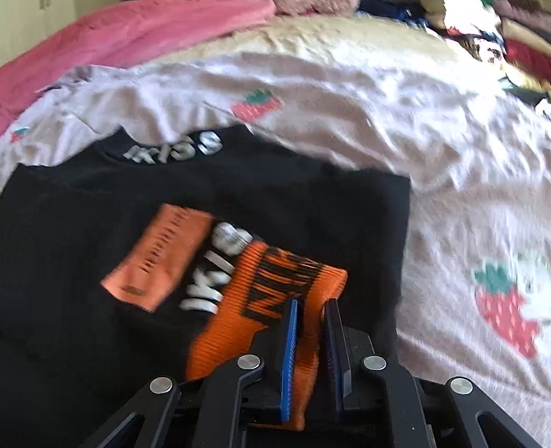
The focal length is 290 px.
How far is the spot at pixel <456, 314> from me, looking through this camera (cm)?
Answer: 12.8
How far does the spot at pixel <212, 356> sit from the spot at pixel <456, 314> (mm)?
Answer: 128
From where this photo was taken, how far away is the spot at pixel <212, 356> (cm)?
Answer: 10.8
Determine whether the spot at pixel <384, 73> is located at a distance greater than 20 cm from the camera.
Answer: yes
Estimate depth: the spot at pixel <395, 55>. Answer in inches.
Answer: 22.1
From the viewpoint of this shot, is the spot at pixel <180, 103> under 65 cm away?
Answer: yes
